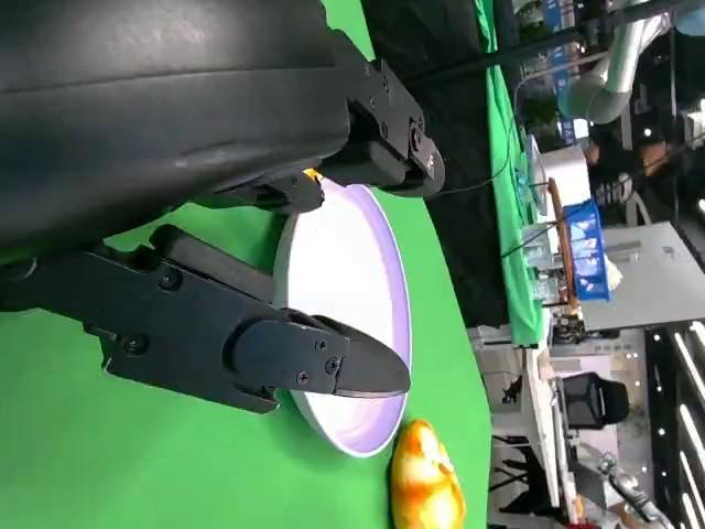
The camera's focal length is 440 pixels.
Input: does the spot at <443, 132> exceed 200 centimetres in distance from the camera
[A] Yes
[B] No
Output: B
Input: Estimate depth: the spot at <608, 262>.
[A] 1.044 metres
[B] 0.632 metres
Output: A
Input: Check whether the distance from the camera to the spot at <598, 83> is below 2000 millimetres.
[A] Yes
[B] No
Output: A
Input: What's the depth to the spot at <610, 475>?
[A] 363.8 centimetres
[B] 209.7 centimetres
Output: B
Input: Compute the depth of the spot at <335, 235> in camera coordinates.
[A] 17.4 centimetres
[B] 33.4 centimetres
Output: B
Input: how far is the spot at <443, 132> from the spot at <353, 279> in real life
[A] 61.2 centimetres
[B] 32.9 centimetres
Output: A
